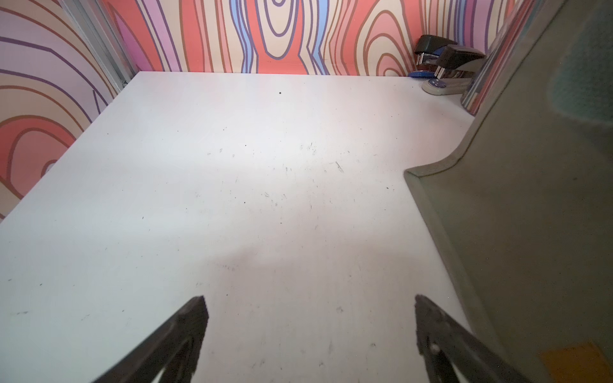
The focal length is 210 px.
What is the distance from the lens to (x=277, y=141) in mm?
267

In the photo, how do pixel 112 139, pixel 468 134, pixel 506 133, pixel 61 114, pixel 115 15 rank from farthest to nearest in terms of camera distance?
pixel 115 15
pixel 61 114
pixel 112 139
pixel 468 134
pixel 506 133

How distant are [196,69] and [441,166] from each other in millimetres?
422

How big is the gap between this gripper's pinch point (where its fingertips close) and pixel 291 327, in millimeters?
65

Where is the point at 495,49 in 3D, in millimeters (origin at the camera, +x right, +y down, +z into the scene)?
(252, -174, 286)

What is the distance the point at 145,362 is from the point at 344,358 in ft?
0.38

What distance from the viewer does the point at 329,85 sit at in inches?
13.99

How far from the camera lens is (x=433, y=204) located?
214 millimetres

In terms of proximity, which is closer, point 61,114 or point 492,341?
point 492,341

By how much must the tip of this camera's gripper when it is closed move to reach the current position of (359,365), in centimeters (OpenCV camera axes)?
(3.2, 5.5, 4.0)

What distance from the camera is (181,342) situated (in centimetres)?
8.0

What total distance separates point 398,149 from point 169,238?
261 mm

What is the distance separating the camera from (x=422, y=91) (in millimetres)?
358

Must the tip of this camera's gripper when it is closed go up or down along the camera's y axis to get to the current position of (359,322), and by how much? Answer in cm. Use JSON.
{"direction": "down", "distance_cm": 3.7}

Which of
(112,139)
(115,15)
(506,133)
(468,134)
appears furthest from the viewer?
(115,15)

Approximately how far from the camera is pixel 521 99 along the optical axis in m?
0.16

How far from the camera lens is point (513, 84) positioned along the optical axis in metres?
0.17

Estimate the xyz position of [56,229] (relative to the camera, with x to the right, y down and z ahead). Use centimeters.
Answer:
(-21.8, 3.3, 18.5)

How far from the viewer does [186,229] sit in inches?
7.48

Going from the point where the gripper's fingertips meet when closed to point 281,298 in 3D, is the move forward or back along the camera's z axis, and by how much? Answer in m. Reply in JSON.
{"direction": "forward", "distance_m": 0.062}

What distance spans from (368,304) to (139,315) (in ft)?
0.53

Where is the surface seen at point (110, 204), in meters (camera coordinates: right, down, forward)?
(-0.187, 0.014, 0.202)

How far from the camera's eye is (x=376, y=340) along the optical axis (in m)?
0.14

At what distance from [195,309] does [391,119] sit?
1.002 ft

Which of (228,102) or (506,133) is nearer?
(506,133)

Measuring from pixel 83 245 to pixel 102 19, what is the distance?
334 millimetres

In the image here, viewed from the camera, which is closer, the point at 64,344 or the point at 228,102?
the point at 64,344
